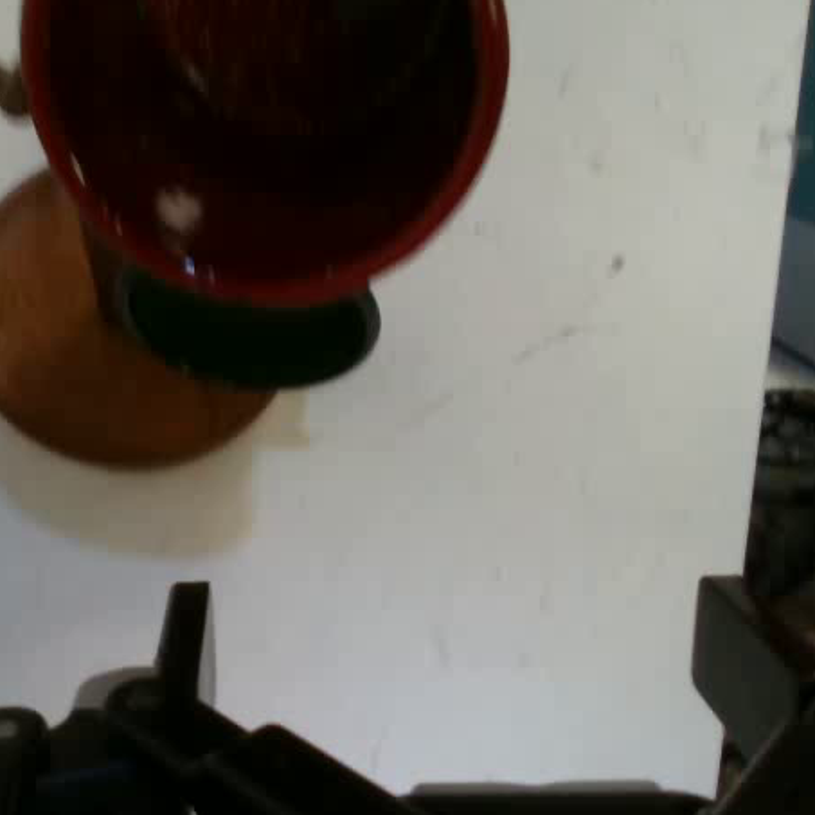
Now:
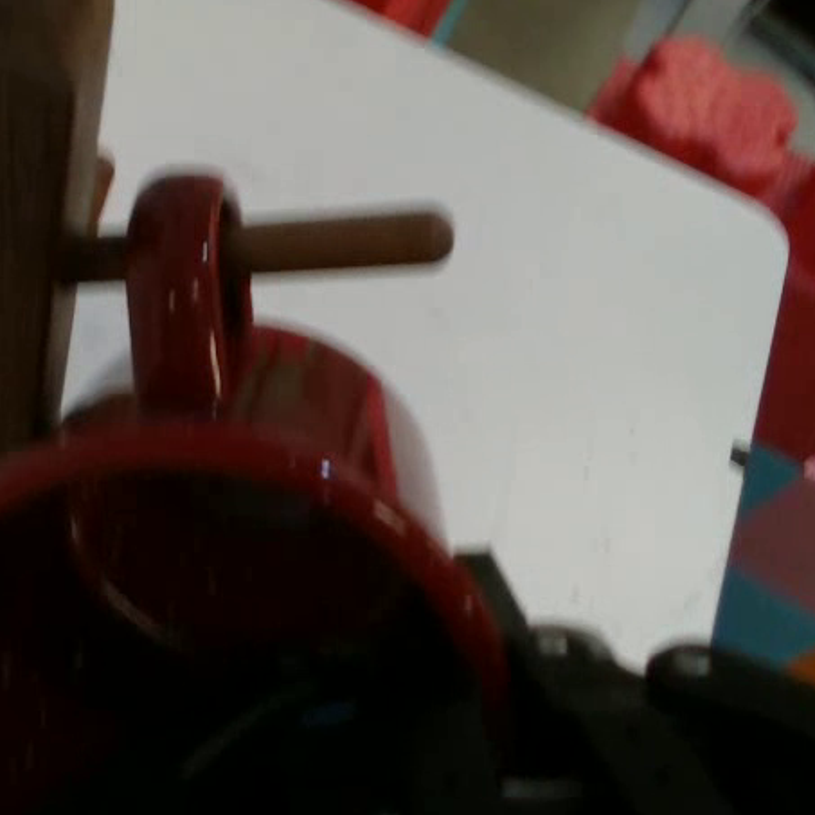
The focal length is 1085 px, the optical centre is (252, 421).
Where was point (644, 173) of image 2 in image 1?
out of view
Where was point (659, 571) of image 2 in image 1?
[734, 63]
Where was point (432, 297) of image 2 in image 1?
out of view
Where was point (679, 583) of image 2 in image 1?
[756, 69]
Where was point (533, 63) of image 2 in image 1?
out of view
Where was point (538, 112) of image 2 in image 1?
out of view
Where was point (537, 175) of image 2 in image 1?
out of view
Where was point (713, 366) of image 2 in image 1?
out of view
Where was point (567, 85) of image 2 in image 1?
out of view
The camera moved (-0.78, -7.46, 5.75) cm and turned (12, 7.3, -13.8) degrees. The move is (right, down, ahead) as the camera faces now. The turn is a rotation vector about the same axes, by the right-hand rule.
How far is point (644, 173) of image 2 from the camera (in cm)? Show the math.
Same point in image 1: out of view, so can't triangulate
Depth by eye ≈ 64.7 cm
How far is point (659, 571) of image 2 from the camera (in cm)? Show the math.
Same point in image 1: (734, 63)
Lens distortion: small
Corrected for the turn = (734, 63) rotated by (-12, -7.3, 13.8) degrees = (603, 409)
Parallax in y = 409 - 571 = -162 px
Pixels from centre = 409 - 421 = -12 px
Depth = (focal length * move down - pixels from centre * move ahead) / parallax = (1085 * (-7.46) - (-12) * 5.75) / (-162) = (-8094.1 - (-69)) / (-162) = -8025.1 / (-162) = 49.5 cm
